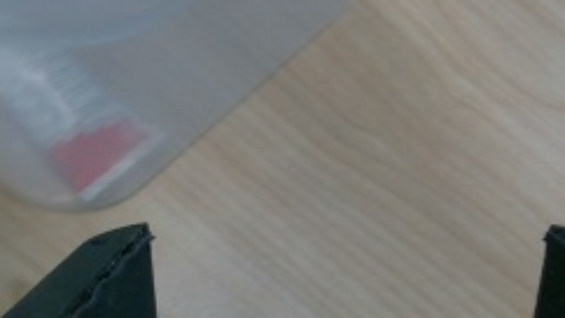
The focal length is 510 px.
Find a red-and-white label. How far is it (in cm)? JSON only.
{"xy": [87, 139], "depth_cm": 16.1}
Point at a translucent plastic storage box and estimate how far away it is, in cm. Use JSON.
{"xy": [157, 33], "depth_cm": 19.5}
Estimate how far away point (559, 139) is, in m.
0.24
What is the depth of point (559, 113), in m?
0.25
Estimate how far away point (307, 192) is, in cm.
19.0
